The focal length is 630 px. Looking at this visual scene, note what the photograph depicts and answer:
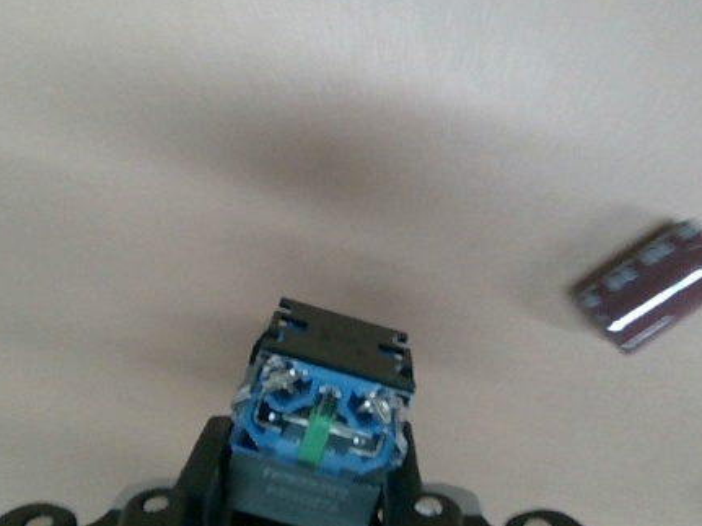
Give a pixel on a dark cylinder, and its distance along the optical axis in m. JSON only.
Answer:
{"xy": [655, 287], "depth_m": 0.235}

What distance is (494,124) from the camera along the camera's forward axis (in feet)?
0.796

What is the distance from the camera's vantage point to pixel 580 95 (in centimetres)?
23.8

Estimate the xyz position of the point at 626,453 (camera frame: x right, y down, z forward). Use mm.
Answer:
(121, 84, 281)

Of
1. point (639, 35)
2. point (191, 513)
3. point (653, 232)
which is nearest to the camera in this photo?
point (191, 513)

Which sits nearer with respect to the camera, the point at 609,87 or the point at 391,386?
the point at 391,386

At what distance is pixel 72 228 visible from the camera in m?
0.259

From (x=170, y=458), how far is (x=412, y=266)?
5.50 inches

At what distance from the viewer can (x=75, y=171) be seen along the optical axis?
0.827ft

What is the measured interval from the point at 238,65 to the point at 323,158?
0.158ft

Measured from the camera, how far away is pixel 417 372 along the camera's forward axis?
0.272 m

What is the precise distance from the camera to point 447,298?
0.862 ft

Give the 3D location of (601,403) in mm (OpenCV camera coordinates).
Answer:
(108, 60, 274)

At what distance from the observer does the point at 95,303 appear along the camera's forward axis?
0.268 metres

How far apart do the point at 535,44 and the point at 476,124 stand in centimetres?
3.7

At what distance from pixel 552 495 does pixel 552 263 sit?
0.359ft

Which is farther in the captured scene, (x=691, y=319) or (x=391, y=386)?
(x=691, y=319)

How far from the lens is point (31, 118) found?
0.809 ft
